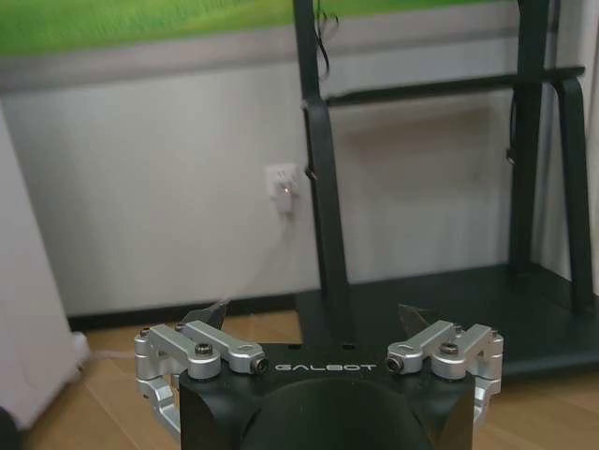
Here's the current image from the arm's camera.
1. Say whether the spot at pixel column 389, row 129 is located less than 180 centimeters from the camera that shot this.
yep
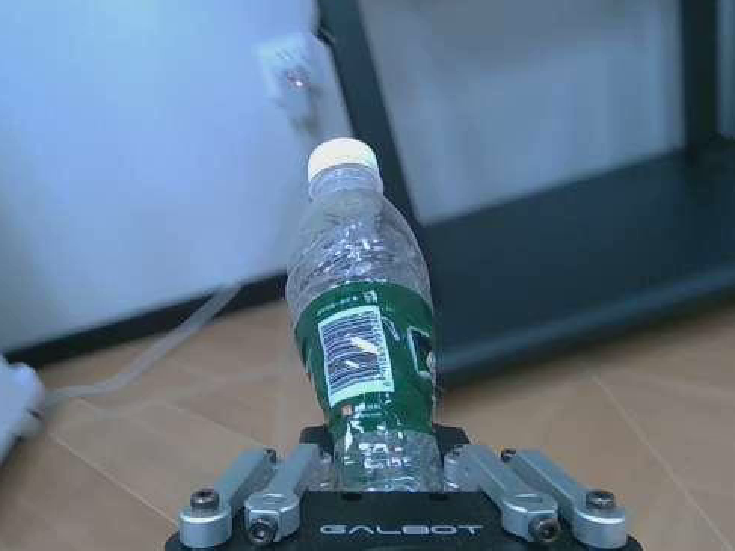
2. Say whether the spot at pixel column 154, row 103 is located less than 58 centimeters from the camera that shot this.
nope
